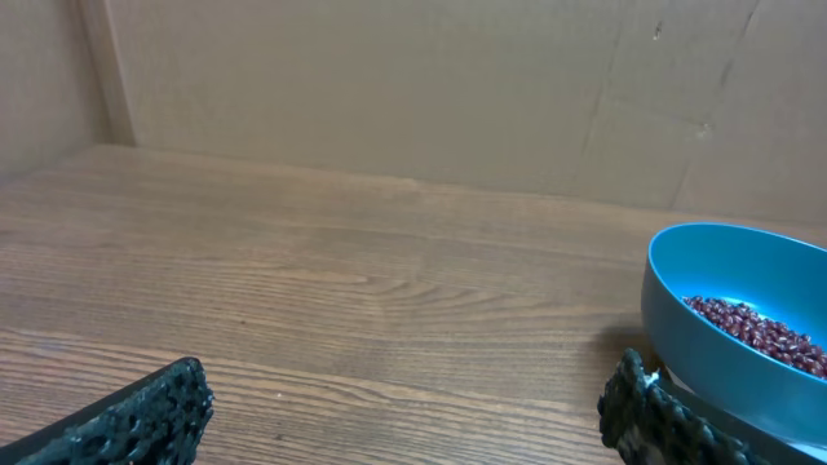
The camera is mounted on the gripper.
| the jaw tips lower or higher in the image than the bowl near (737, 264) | lower |
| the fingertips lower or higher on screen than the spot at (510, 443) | higher |
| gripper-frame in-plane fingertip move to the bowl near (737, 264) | 11 inches right / 4 inches down |
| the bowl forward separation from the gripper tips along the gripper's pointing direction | 9 inches |
